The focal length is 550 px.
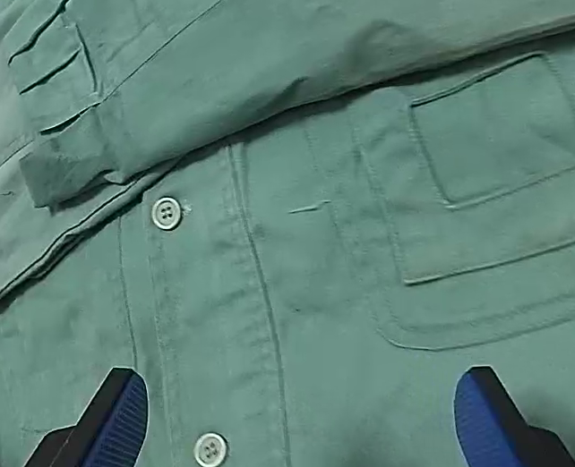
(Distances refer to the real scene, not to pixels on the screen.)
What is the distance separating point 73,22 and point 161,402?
0.695 feet

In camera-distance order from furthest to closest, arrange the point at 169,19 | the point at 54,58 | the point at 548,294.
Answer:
the point at 54,58
the point at 169,19
the point at 548,294

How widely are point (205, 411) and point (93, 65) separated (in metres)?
0.182

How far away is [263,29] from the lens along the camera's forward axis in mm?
208

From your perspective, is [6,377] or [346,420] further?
[6,377]

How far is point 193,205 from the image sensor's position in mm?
231

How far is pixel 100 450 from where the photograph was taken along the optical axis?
3.57 inches

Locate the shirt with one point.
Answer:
[491, 180]

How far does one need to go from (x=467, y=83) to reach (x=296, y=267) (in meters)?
0.091

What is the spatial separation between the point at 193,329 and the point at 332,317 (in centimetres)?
6.6

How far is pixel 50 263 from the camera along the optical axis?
0.284 meters

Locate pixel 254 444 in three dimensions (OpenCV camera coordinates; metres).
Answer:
(-0.013, 0.082, 0.200)

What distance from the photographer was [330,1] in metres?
0.193

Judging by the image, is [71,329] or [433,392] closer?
[433,392]

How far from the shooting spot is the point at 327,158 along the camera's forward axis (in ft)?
0.654

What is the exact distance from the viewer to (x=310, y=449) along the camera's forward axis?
18.7 centimetres

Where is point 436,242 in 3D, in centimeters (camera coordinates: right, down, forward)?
(4.9, 0.3, 17.5)

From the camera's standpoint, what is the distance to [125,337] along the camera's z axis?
0.812ft
